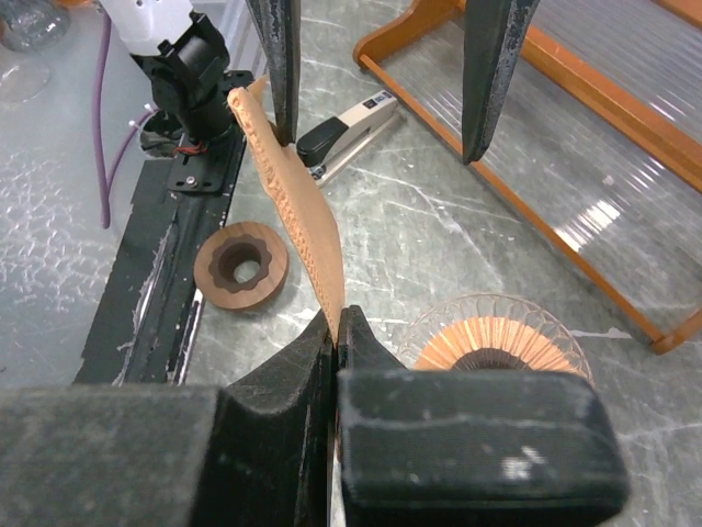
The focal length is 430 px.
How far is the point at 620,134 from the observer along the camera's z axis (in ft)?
1.661

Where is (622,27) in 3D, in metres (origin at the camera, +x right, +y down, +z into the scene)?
(0.358, -0.315, 0.579)

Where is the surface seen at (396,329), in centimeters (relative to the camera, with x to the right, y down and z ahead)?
(3.7, 7.0, 43.3)

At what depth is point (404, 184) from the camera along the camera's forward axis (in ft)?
1.654

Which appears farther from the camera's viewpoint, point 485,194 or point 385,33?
point 385,33

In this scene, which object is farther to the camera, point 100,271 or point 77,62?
point 77,62

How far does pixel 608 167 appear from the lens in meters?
0.490

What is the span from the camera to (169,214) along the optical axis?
51.2 cm

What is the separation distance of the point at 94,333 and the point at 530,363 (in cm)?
43.3

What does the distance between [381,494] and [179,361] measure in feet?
1.506

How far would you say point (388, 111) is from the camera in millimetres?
522

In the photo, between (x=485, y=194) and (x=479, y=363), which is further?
(x=485, y=194)

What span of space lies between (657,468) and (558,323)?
5.55 inches

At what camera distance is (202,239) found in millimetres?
497

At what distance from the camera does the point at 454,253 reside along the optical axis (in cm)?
46.3

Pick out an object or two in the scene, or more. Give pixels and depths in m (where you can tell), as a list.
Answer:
- dripper (494,335): 0.279 m
- coffee filter (291,186)

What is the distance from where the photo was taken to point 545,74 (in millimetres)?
552

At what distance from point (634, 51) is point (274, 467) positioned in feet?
2.291
